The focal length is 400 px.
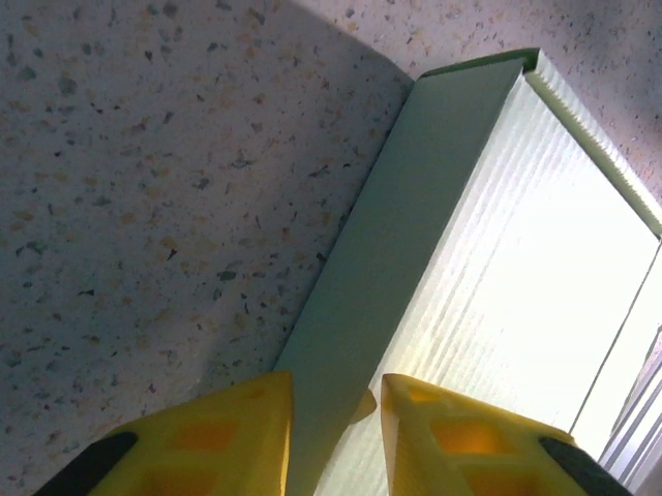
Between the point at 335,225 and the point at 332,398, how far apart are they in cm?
5.2

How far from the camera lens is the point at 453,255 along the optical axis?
0.309 feet

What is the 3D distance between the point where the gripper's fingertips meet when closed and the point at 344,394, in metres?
0.003

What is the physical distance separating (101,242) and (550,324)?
0.13 metres

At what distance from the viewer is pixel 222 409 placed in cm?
7.2

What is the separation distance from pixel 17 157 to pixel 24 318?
3.7cm

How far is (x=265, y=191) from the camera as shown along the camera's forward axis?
0.372 ft

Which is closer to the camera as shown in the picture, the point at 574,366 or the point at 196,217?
the point at 196,217

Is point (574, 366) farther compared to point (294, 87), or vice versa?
point (574, 366)

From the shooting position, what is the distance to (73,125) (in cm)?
8.9

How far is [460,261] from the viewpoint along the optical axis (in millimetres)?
96

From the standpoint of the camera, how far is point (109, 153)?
0.307 feet

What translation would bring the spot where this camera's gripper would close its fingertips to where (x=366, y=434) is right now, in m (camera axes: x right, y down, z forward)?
(0.007, 0.009, 0.000)

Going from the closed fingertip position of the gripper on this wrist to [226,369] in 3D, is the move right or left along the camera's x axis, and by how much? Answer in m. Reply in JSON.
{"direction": "left", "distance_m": 0.033}

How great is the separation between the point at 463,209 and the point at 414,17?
0.07 metres

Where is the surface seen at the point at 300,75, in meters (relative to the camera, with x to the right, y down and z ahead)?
(-0.008, -0.047, 0.111)

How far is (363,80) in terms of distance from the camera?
12.0 centimetres

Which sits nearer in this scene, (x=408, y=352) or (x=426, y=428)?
(x=426, y=428)

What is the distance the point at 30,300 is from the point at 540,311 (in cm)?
13.3

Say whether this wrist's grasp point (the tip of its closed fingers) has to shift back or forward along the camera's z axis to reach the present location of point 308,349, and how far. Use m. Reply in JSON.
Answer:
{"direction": "forward", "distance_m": 0.021}

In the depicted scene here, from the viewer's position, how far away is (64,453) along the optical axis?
104 mm

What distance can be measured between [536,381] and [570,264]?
3.8 centimetres

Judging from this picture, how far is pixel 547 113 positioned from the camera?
10.0 cm

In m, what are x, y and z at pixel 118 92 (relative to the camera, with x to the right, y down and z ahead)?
(-0.049, -0.036, 0.092)

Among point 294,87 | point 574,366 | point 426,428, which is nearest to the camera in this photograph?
point 426,428

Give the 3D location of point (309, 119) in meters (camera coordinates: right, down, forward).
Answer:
(-0.006, -0.037, 0.115)

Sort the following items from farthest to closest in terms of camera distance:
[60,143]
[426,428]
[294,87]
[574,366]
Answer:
[574,366]
[294,87]
[60,143]
[426,428]
